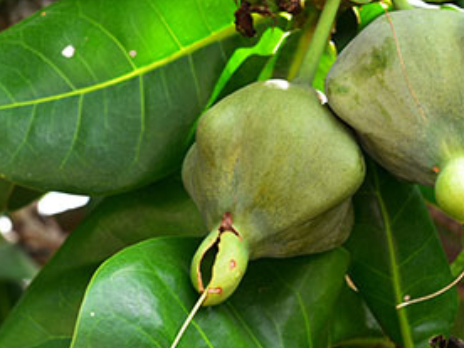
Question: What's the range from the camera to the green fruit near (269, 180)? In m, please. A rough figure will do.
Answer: 0.77

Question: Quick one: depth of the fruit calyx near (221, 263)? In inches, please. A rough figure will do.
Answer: 30

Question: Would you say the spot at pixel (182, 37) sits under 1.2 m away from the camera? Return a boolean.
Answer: true

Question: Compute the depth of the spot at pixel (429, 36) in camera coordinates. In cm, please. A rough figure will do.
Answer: 78

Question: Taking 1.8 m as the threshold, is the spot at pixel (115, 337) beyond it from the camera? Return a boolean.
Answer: false

